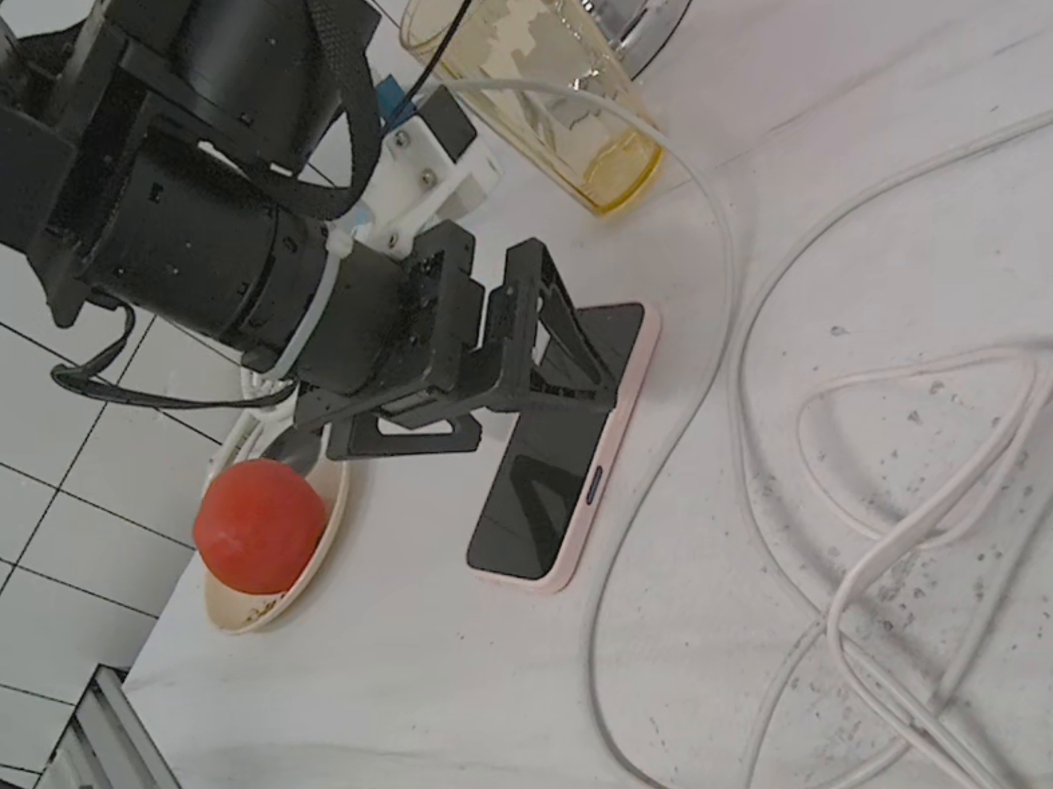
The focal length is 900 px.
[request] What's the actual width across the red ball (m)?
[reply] 0.074 meters
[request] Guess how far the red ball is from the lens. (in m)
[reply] 0.556 meters
